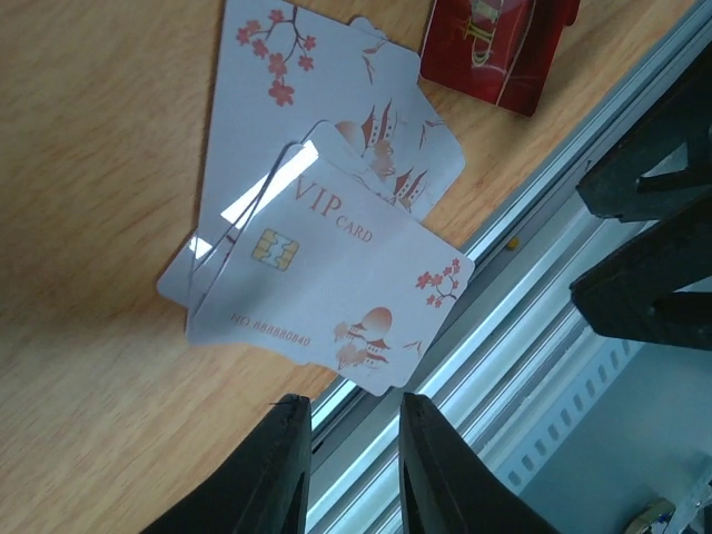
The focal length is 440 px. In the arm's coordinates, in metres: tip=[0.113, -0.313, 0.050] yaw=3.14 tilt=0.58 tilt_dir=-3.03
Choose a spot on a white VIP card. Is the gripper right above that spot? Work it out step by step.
White VIP card: pixel (335, 280)
Where the gripper would land: (281, 335)
Offset right in the picture ≈ 0.017 m
Offset up in the picture ≈ 0.014 m
Picture right, in the arm's axes = (cos(yaw), sin(yaw)) = (cos(3.14), sin(3.14)) = (-1.000, 0.002)
Picture up, in the arm's axes = (-sin(yaw), cos(yaw)) = (-0.002, -1.000)
Move = offset right × picture right + offset up × picture up = 0.017 × (-1.000, 0.002) + 0.014 × (-0.002, -1.000) = (-0.017, -0.014) m
Target = tip + move = (0.113, -0.313) + (-0.017, -0.014) = (0.096, -0.327) m
Length of the move = √((-0.017)² + (-0.014)²) = 0.022 m
Lined up (within 0.02 m)? 0.022 ≥ 0.02, so no
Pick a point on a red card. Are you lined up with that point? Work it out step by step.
Red card: pixel (487, 49)
Where the gripper would land: (281, 335)
Offset right in the picture ≈ 0.071 m
Offset up in the picture ≈ 0.078 m
Picture right, in the arm's axes = (cos(yaw), sin(yaw)) = (cos(3.14), sin(3.14)) = (-1.000, 0.002)
Picture up, in the arm's axes = (-sin(yaw), cos(yaw)) = (-0.002, -1.000)
Move = offset right × picture right + offset up × picture up = 0.071 × (-1.000, 0.002) + 0.078 × (-0.002, -1.000) = (-0.071, -0.078) m
Target = tip + move = (0.113, -0.313) + (-0.071, -0.078) = (0.042, -0.391) m
Length of the move = √((-0.071)² + (-0.078)²) = 0.105 m
Lined up (within 0.02 m)? 0.105 ≥ 0.02, so no
